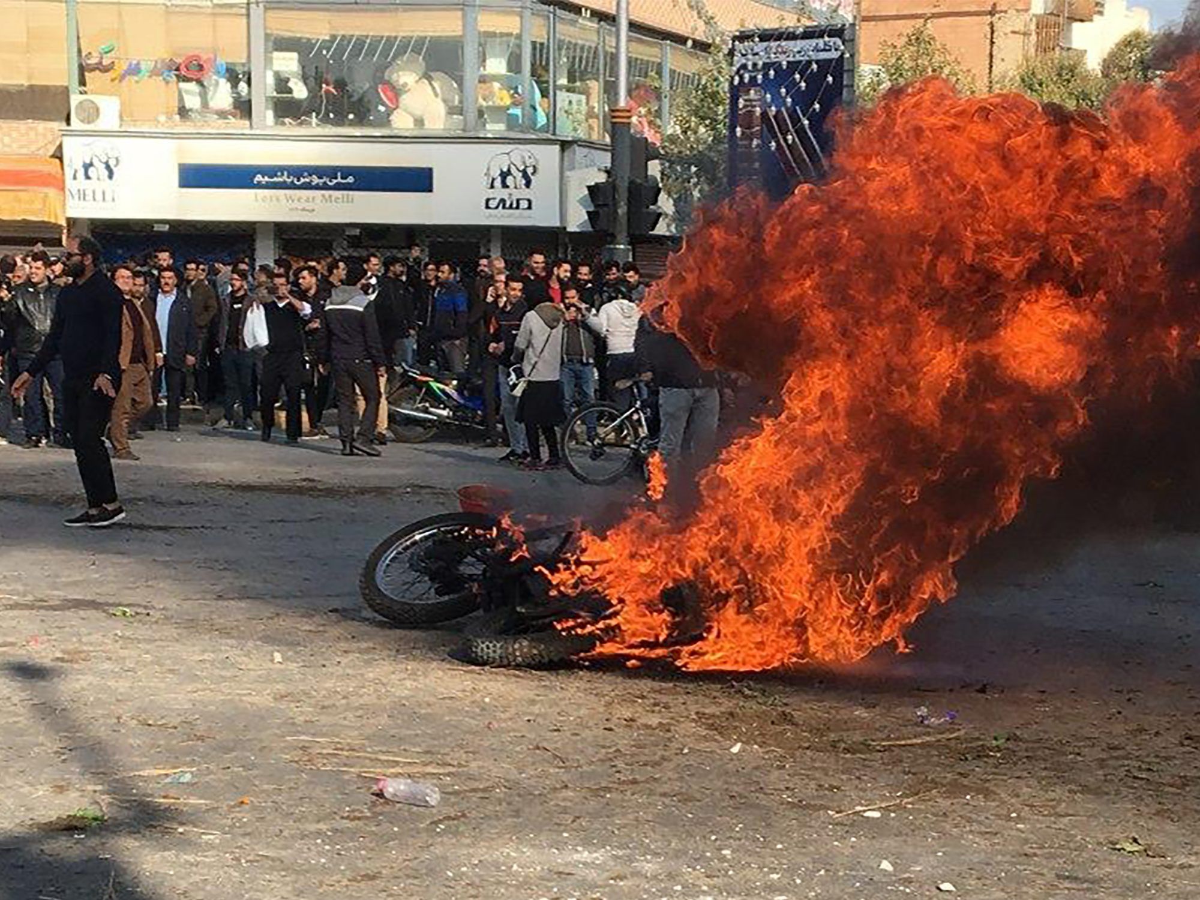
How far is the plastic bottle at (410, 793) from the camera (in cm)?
571.5
